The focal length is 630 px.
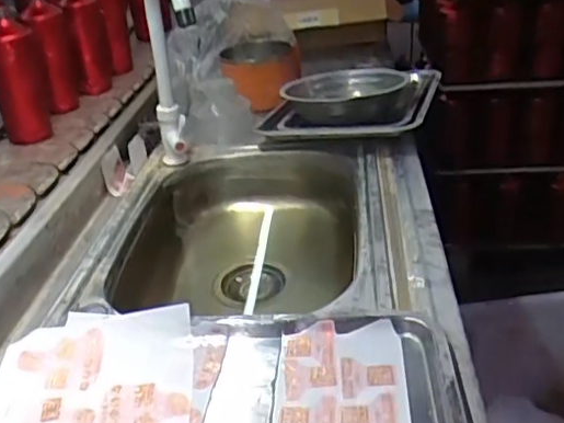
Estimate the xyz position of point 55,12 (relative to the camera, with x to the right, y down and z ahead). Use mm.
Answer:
(-406, -356, 1105)

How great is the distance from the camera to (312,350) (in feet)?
1.88

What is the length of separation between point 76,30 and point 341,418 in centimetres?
97.7

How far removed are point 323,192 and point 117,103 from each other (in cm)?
46.9

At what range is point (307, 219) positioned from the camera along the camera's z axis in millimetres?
965

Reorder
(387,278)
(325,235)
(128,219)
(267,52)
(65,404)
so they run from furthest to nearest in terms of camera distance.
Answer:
(267,52) → (325,235) → (128,219) → (387,278) → (65,404)

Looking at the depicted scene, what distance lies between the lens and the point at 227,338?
0.59 metres

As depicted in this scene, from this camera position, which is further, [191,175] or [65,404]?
[191,175]

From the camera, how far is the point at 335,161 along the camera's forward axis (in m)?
1.02

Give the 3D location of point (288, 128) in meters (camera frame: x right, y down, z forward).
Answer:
(0.011, -0.135, 1.027)

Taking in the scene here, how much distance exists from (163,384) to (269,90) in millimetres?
796

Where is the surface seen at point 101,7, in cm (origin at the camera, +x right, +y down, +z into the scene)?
(-38.6, -43.6, 132.2)

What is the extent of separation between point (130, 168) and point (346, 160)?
1.161ft

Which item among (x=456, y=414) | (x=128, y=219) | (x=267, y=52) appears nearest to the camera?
(x=456, y=414)

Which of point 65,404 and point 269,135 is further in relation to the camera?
point 269,135

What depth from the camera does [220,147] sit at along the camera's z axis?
1043 millimetres

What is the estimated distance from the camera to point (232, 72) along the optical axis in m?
1.22

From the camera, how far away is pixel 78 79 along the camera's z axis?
1263 mm

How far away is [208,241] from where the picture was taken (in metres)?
0.94

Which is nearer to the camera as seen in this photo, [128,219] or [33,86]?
[128,219]

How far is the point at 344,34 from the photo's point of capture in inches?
64.72

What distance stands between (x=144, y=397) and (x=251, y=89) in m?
0.81

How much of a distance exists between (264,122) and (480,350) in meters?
0.69
